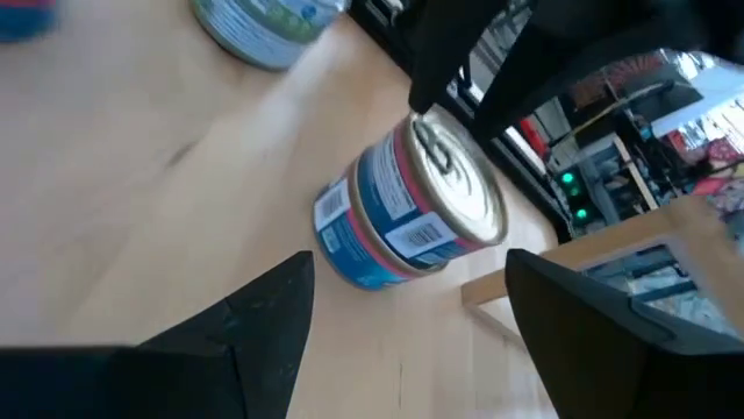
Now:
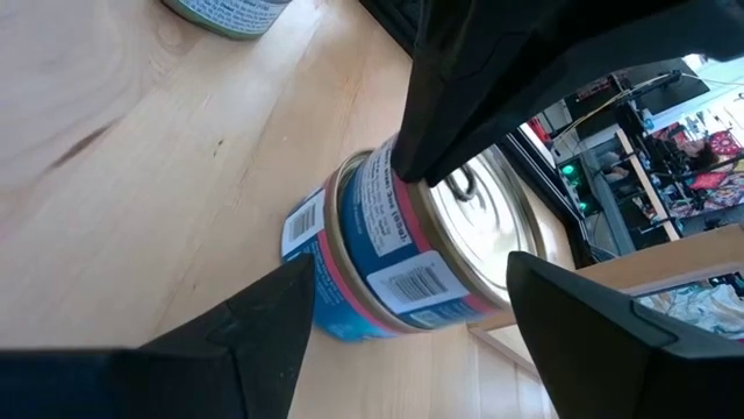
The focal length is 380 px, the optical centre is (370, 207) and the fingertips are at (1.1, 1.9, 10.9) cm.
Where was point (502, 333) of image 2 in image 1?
[492, 305]
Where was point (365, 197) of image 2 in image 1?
[378, 179]
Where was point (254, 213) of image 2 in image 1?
[292, 204]
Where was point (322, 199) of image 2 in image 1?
[346, 185]
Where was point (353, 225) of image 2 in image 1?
[372, 200]
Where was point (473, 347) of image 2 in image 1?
[468, 321]
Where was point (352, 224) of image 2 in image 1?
[370, 199]
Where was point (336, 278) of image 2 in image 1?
[362, 240]
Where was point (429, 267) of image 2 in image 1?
[430, 222]
